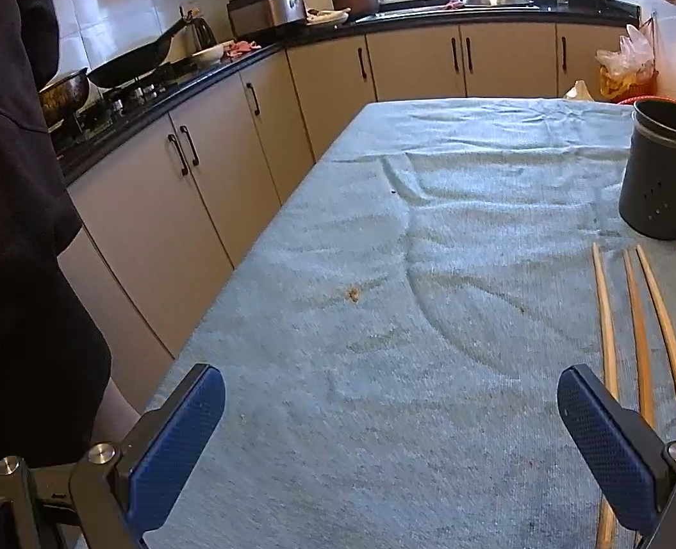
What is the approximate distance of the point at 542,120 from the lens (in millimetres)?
456

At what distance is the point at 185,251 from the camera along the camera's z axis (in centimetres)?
108.7

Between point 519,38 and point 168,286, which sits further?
point 519,38

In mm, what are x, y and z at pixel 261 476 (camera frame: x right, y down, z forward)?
(-45, 111, 195)

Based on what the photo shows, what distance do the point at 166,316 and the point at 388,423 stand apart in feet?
3.171

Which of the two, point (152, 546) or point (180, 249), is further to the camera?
point (180, 249)

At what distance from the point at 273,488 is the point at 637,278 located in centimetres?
28.1

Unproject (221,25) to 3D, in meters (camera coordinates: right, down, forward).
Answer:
(-0.689, -1.338, 1.790)

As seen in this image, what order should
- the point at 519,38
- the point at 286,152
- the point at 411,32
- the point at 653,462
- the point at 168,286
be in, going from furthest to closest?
the point at 286,152, the point at 411,32, the point at 519,38, the point at 168,286, the point at 653,462

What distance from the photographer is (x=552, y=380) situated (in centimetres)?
19.7

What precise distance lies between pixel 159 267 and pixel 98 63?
931mm

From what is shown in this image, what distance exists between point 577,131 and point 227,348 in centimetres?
47.3

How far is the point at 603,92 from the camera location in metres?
1.014

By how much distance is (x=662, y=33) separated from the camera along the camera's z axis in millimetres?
750

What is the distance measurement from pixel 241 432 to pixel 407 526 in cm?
11.1

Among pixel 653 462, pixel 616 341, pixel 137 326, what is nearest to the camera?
pixel 653 462

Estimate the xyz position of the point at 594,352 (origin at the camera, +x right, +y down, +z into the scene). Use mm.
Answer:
(154, 50, 200)

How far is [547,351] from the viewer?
212mm

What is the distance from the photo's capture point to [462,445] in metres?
0.184

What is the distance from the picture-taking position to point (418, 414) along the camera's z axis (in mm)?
205

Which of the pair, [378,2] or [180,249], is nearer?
[180,249]

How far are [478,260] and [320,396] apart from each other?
0.155m

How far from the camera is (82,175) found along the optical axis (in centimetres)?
73.6
